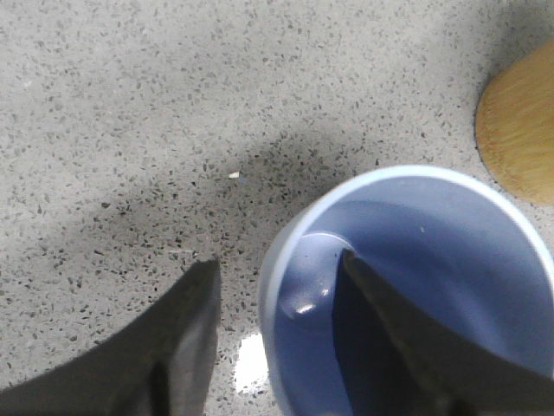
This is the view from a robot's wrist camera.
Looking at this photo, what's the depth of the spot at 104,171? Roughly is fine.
199 millimetres
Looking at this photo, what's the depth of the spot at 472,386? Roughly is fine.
63 millimetres
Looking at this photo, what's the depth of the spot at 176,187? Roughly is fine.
203 millimetres
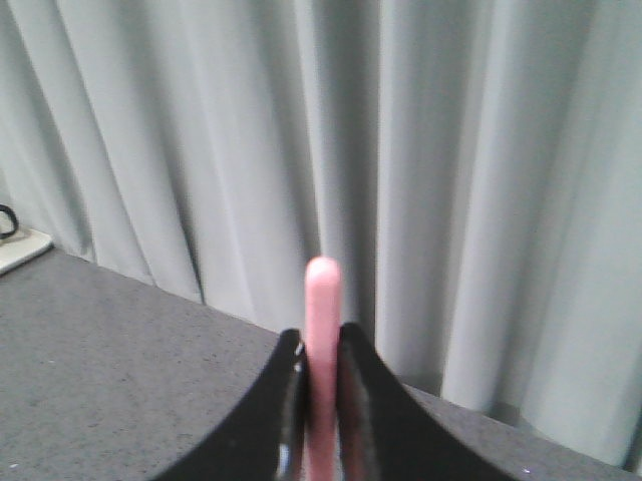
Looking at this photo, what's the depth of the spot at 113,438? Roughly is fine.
539 millimetres
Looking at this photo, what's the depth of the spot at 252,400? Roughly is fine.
81 millimetres
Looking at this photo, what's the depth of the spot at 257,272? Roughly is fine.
634 millimetres
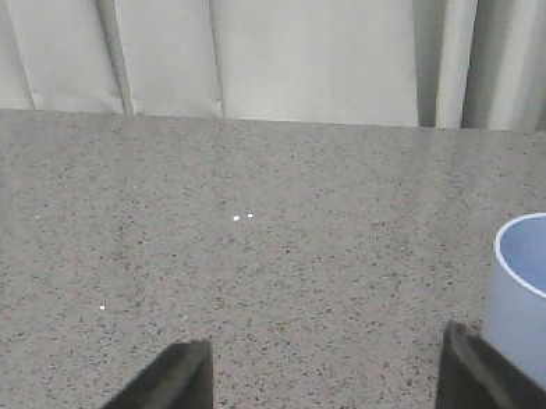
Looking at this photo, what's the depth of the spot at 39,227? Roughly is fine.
522 millimetres
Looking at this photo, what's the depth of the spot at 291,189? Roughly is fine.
572 millimetres
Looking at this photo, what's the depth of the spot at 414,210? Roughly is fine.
546 millimetres
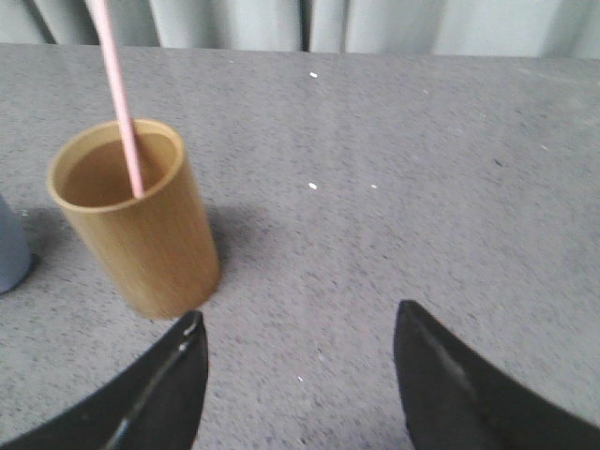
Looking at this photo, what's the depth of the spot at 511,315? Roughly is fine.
344 millimetres
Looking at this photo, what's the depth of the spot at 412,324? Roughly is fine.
99 millimetres
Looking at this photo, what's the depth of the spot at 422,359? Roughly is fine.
92 millimetres
